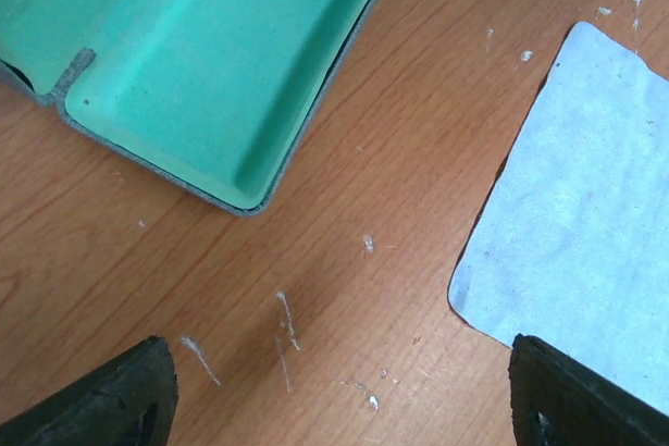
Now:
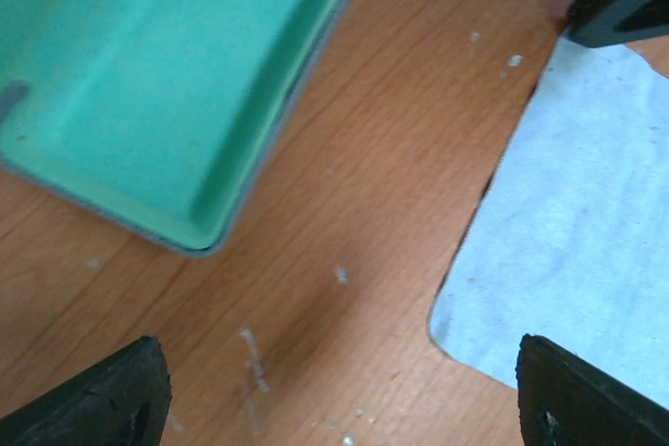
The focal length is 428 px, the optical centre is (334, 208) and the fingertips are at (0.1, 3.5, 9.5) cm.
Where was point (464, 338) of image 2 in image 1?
[480, 307]
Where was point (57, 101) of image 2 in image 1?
[117, 71]
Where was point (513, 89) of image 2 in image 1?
[525, 81]
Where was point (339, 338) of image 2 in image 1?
[366, 303]
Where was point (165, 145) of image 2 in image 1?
[212, 117]
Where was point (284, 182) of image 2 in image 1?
[319, 156]
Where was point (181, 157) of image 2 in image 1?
[226, 129]
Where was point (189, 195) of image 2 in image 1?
[233, 163]
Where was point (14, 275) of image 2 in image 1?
[69, 232]
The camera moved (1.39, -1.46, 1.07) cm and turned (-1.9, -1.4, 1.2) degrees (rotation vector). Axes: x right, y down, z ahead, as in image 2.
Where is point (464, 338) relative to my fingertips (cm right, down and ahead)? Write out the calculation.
Same point in image 1: (480, 307)
Lens distortion: small
Without the rotation = (480, 307) rotated by (1.9, 1.4, -1.2) degrees = (493, 290)
Shift in y = 290 − 338 = -48 px
Pixels from centre = 290 − 208 = 82 px
Depth = (focal length × move down − pixels from centre × move ahead) ÷ shift = (428 × (-1.46) − 82 × 1.07) ÷ (-48) = (-624.88 − 87.74) ÷ (-48) = -712.62 ÷ (-48) = 14.8 cm
Right of the camera = (x − centre x) × depth ÷ focal length = (464 − 334) × 14.8 ÷ 428 = 4.5 cm
Down from the camera = (y − centre y) × depth ÷ focal length = (338 − 208) × 14.8 ÷ 428 = 4.5 cm
From the fingertips = (right, down, depth) − fingertips = (4.5, 4.5, 14.8) − (0.1, 3.5, 9.5) = (4.4, 1.0, 5.3) cm
Would closing now pinch that exact spot? no
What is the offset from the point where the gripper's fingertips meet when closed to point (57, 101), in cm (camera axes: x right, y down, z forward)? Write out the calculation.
Same point in image 1: (117, 71)
Lens distortion: small
Without the rotation = (117, 71) rotated by (1.9, 1.4, -1.2) degrees = (125, 61)
Shift in x = 125 − 57 = 68 px
Pixels from centre = 125 − 334 = -209 px
Depth = (focal length × move right − pixels from centre × move ahead) ÷ shift = (428 × 1.39 − (-209) × 1.07) ÷ 68 = (594.92 − (-223.63)) ÷ 68 = 818.55 ÷ 68 = 12.0 cm
Right of the camera = (x − centre x) × depth ÷ focal length = (57 − 334) × 12.0 ÷ 428 = -7.8 cm
Down from the camera = (y − centre y) × depth ÷ focal length = (101 − 208) × 12.0 ÷ 428 = -3.0 cm
From the fingertips = (right, down, depth) − fingertips = (-7.8, -3.0, 12.0) − (0.1, 3.5, 9.5) = (-7.9, -6.5, 2.5) cm
Would closing now pinch that exact spot? no
